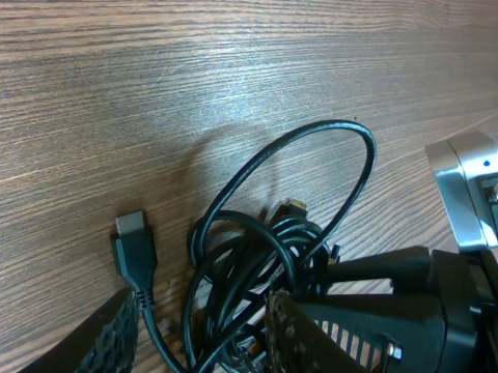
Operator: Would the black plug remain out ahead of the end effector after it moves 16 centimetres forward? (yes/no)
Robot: no
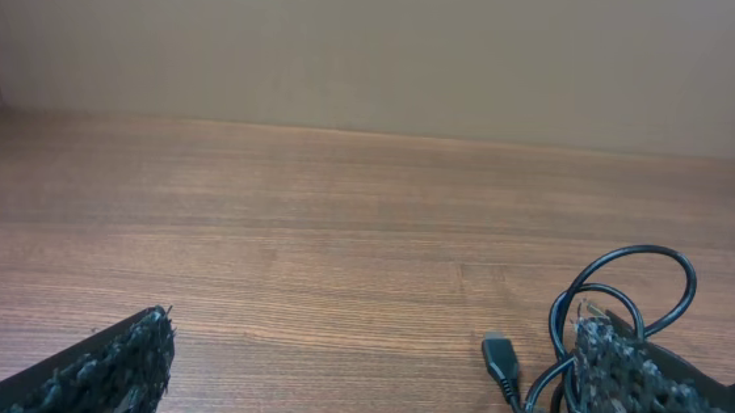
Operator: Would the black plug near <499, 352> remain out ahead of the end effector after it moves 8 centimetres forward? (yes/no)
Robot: yes
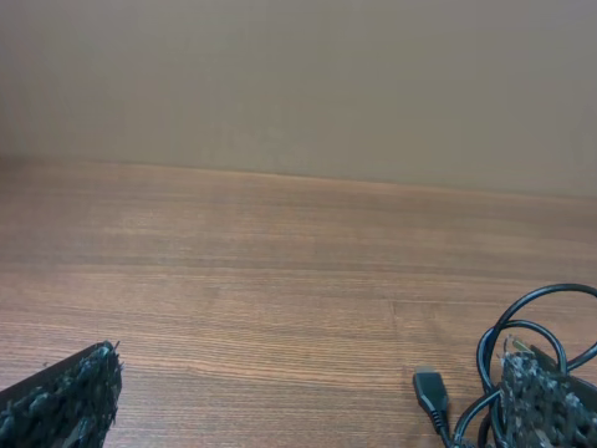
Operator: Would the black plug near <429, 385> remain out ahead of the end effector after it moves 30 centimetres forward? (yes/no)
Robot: no
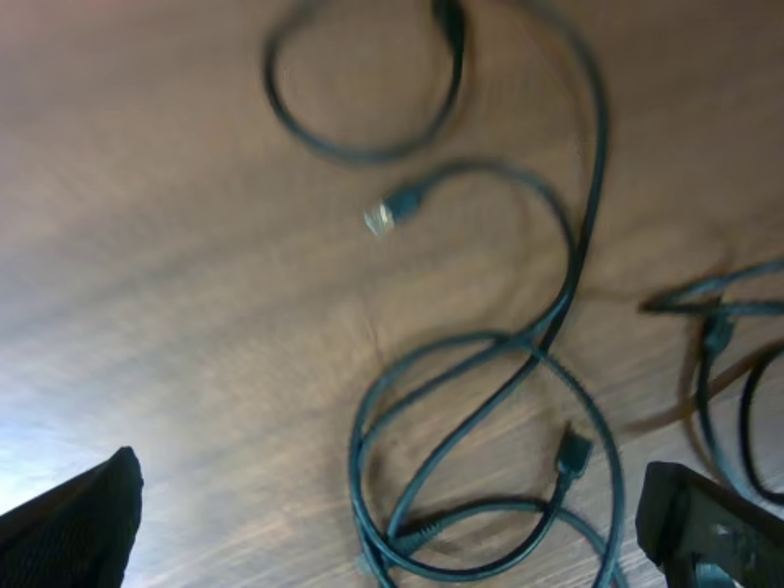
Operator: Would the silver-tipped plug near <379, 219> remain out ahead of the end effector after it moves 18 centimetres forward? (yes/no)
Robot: yes
